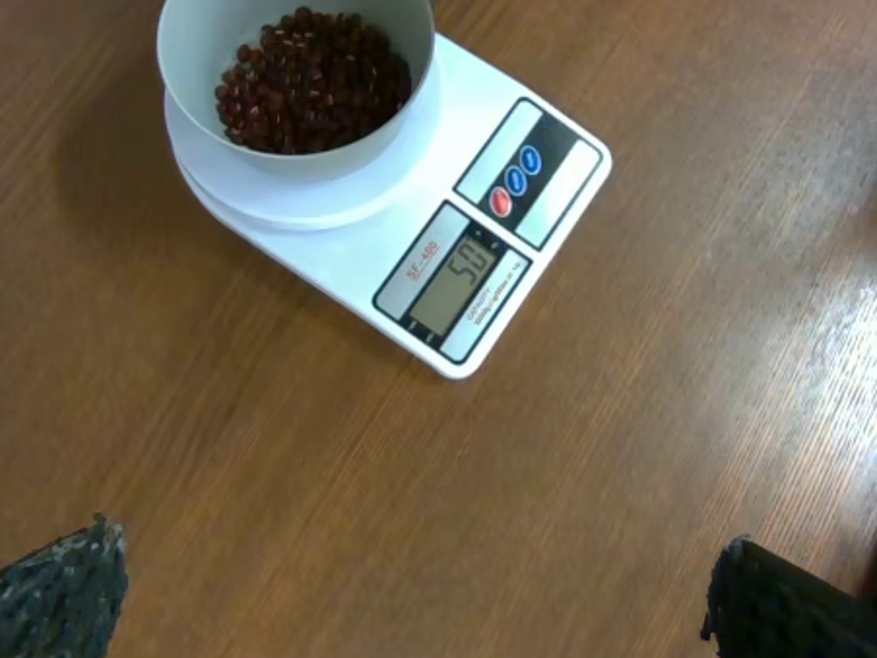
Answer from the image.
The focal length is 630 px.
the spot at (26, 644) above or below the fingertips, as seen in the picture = below
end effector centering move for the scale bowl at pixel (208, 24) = 10.3 cm to the left and 7.9 cm up
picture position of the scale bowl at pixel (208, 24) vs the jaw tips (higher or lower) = higher
